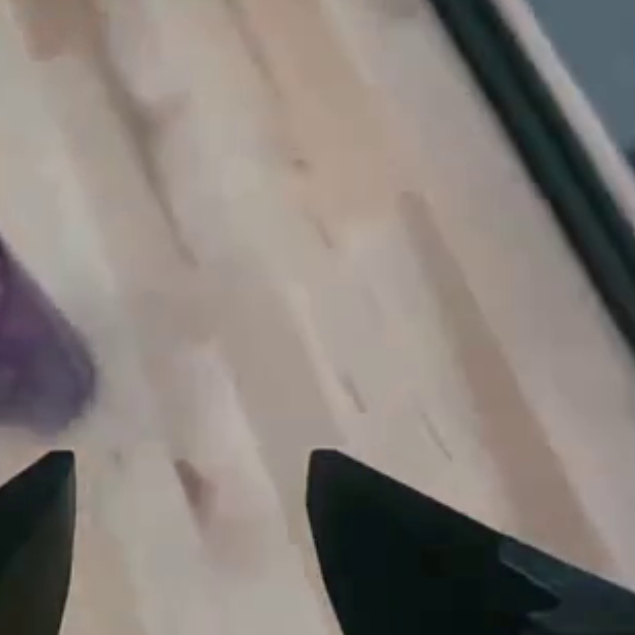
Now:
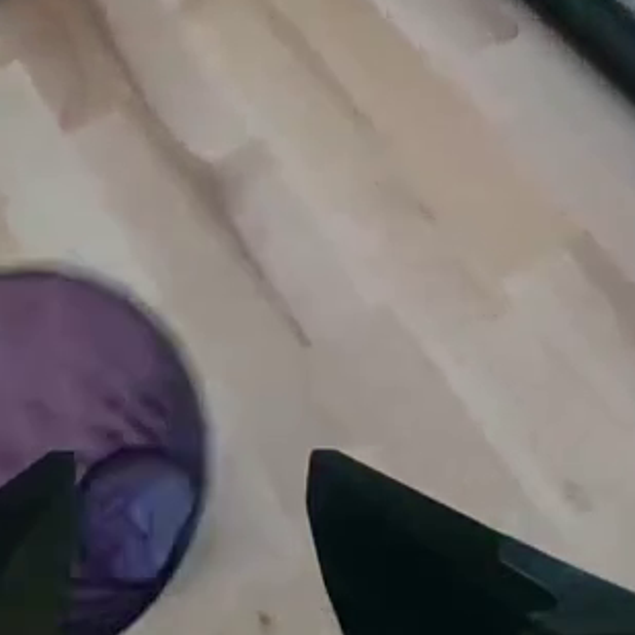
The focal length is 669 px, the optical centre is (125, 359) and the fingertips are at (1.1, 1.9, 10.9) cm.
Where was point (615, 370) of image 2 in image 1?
[411, 313]
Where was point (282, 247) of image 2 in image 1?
[184, 180]
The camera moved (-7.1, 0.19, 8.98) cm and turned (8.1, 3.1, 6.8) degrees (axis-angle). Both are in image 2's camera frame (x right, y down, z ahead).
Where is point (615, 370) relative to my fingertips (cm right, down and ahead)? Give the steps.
Same point in image 1: (411, 313)
Lens distortion: small
With the camera's turn undone = (411, 313) rotated by (-8.1, -3.1, -6.8) degrees = (367, 377)
Parallax in x = 367 - 615 = -248 px
Pixels from centre = 367 - 125 = 242 px
Depth = (focal length × move right - pixels from centre × move ahead) / parallax = (669 × (-7.1) - 242 × 8.98) / (-248) = (-4749.9 - 2173.16) / (-248) = -6923.06 / (-248) = 27.9 cm
Right of the camera ≈ 20.7 cm
Down from the camera ≈ 0.5 cm
From the fingertips = (right, down, depth) - fingertips = (20.7, 0.5, 27.9) - (1.1, 1.9, 10.9) = (19.6, -1.4, 17.0) cm
Between the fingers? no
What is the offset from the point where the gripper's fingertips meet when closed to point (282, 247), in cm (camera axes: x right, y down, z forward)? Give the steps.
Same point in image 1: (184, 180)
Lens distortion: small
With the camera's turn undone = (184, 180) rotated by (-8.1, -3.1, -6.8) degrees = (131, 275)
Parallax in x = 131 - 282 = -151 px
Pixels from centre = 131 - 125 = 6 px
Depth = (focal length × move right - pixels from centre × move ahead) / parallax = (669 × (-7.1) - 6 × 8.98) / (-151) = (-4749.9 - 53.88) / (-151) = -4803.78 / (-151) = 31.8 cm
Right of the camera = (x - centre x) × depth / focal length = (282 - 125) × 31.8 / 669 = 7.5 cm
Down from the camera = (y - centre y) × depth / focal length = (247 - 359) × 31.8 / 669 = -5.3 cm
From the fingertips = (right, down, depth) - fingertips = (7.5, -5.3, 31.8) - (1.1, 1.9, 10.9) = (6.4, -7.2, 20.9) cm
Between the fingers? no
